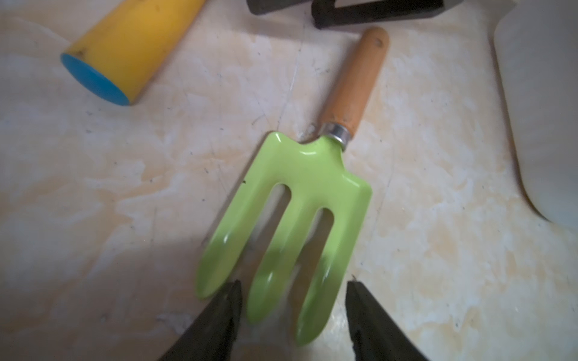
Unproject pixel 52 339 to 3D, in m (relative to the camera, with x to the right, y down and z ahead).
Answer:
(-0.091, 0.057, 0.077)

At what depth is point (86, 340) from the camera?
0.08 m

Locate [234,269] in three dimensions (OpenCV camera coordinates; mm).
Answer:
(-29, 43, 102)

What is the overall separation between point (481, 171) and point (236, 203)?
0.680 feet

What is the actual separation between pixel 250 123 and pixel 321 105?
0.05 metres

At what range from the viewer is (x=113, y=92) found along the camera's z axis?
0.293ft

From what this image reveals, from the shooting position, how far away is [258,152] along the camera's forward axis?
0.384ft

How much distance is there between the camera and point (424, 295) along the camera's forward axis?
0.13 m

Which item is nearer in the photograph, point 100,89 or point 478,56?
point 100,89

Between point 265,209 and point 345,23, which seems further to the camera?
point 345,23

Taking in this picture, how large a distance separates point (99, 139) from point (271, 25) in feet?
0.40

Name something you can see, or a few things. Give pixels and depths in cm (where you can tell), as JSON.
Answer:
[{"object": "desk", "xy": [125, 203], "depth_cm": 9.3}, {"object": "rake", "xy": [300, 174], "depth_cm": 12.0}, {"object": "storage box", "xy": [548, 125]}]

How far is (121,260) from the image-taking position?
8.9 centimetres

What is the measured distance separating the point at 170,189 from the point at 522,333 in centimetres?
25.9

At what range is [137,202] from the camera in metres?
0.10

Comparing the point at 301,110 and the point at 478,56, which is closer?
the point at 301,110

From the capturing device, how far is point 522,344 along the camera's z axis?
0.487ft

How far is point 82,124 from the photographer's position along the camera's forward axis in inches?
3.73
